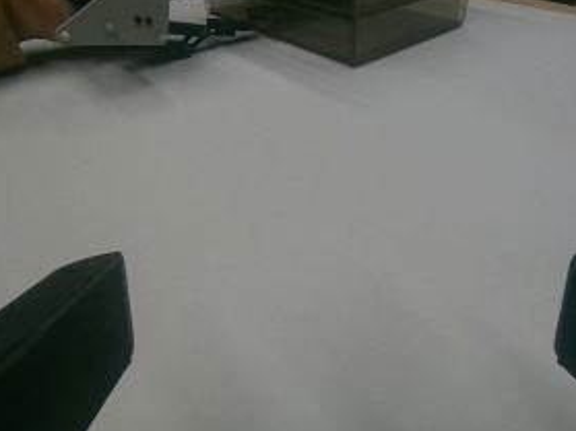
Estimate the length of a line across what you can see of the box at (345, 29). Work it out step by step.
True size: about 16.9 cm
Edge pixels: (259, 29), (451, 29)
Apparent size = 451 - 259 = 192 px
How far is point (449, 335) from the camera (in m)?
0.152
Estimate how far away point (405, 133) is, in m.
0.260
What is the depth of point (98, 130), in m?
0.287
